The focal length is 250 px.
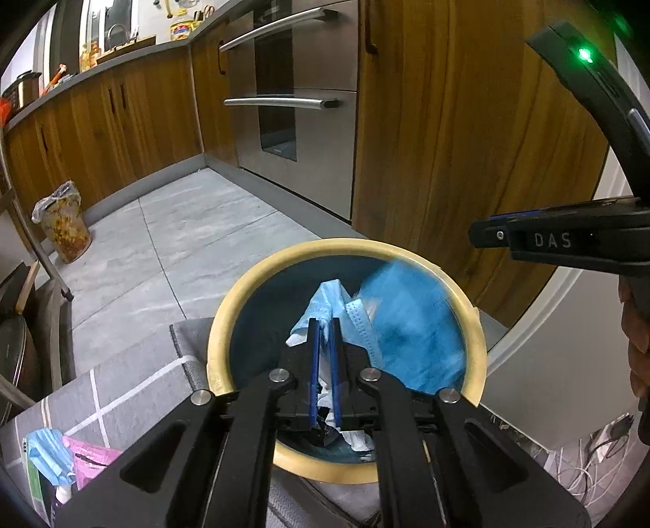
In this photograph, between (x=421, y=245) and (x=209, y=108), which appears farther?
(x=209, y=108)

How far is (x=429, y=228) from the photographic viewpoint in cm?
44.1

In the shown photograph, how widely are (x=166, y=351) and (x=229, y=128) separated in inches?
35.91

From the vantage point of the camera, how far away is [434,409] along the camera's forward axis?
0.202 ft

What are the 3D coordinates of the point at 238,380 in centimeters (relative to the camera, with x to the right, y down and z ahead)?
(-7.4, 10.0, 19.5)

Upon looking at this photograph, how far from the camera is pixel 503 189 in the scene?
29.1 cm

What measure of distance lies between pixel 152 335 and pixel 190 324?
5.2 cm

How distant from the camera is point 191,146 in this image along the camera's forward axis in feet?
3.685

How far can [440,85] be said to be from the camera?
27.7 centimetres

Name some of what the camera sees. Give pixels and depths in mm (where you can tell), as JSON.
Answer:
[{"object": "pink packet", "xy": [92, 457]}, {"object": "wooden cabinets", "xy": [102, 130]}, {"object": "crumpled light-blue disposable face mask", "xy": [326, 306], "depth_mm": 128}, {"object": "grey checked mat", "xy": [122, 389]}, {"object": "grey tiled floor", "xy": [195, 236], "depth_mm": 775}, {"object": "plastic liner", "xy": [62, 224]}]

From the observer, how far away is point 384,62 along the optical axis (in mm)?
317

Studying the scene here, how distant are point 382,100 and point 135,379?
0.549 metres

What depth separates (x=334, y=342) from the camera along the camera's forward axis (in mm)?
97

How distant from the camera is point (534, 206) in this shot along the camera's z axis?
262 millimetres

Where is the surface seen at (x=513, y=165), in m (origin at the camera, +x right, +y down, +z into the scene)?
(0.276, -0.146, 0.261)

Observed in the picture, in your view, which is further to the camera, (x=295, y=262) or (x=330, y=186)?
(x=330, y=186)

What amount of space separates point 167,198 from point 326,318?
1219 millimetres

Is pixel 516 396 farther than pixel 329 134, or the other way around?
pixel 329 134
